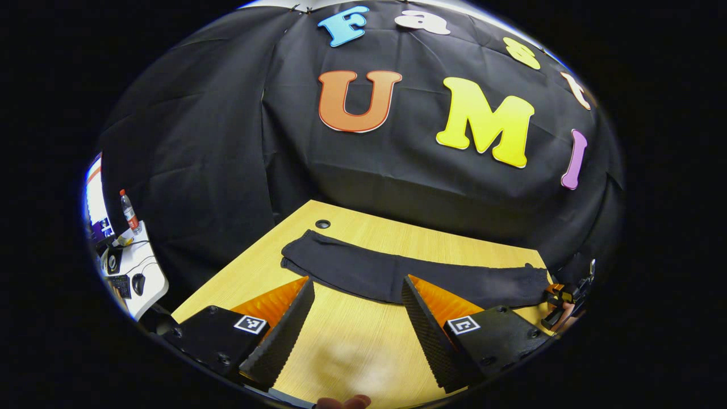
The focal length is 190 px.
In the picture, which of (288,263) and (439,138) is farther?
(439,138)

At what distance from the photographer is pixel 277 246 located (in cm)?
45.8

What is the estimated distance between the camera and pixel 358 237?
21.15 inches

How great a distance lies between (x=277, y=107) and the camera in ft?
1.862

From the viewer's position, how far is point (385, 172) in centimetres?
59.3

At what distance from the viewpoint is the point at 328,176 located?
0.672 metres

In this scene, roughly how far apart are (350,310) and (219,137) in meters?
0.795

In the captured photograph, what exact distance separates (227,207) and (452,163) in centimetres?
89.6

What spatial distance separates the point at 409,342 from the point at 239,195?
832 millimetres

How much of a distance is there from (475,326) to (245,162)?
84.4cm

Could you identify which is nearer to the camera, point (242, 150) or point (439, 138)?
point (439, 138)

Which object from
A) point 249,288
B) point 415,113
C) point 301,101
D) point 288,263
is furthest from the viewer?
point 301,101

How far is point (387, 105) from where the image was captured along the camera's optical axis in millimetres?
490

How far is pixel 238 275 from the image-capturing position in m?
0.337

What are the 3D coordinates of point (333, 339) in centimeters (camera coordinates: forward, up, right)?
(24.2, -26.7, -5.3)

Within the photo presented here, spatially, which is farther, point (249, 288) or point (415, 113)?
point (415, 113)

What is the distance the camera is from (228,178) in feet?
1.963

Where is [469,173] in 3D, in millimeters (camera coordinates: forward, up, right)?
(494, 127, 340)

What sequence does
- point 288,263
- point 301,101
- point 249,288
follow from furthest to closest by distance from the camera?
point 301,101 > point 288,263 > point 249,288

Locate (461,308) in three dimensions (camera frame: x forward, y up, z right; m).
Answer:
(0.084, -0.070, 0.061)

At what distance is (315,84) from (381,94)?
0.276m

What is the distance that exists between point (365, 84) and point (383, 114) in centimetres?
14.6

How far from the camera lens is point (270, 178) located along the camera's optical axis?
2.437ft
